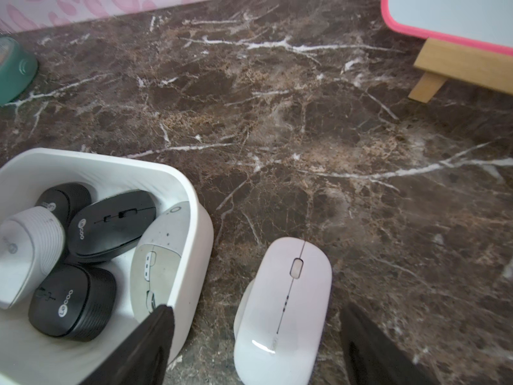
Q1. After going 6 cm forward, am I still short of the black mice at x=108, y=226?
A1. yes

Q2. How much lateral travel brings the tool tip in line with the smooth white mouse at x=284, y=302? Tell me briefly.
A2. Roughly 2.2 cm right.

Q3. fingertips to the shallow white plastic storage box at x=59, y=357, forward component along the gripper's axis only? Answer in a sentence.
A3. The shallow white plastic storage box at x=59, y=357 is 3.8 cm ahead.

Q4. How deep is the smooth white mouse at x=284, y=302 relative to the fingertips, in the gripper's pointing direction? Tell me briefly.
A4. About 4.6 cm along the axis.

Q5. left or right of the gripper, the shallow white plastic storage box at x=59, y=357? Tell me briefly.
A5. Easy: left.

Q6. If the gripper were to line up with the black mice at x=108, y=226, would it shift left or right? Tell me briefly.
A6. Looks like left.

